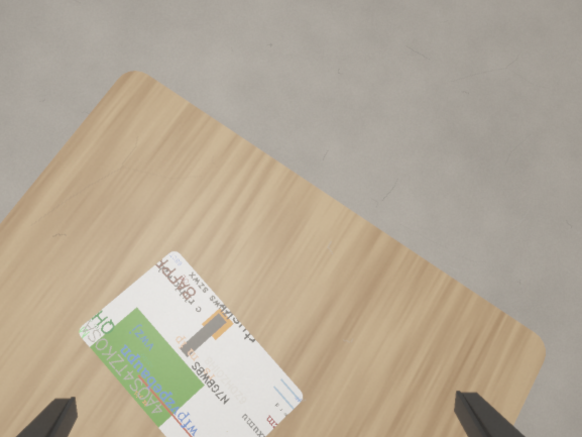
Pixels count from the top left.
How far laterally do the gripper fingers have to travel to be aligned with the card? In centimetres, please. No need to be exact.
left by 3 cm
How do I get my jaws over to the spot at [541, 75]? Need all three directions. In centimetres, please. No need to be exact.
right by 15 cm / up by 6 cm / forward by 21 cm
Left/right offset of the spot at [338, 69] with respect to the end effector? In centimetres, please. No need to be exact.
right by 4 cm
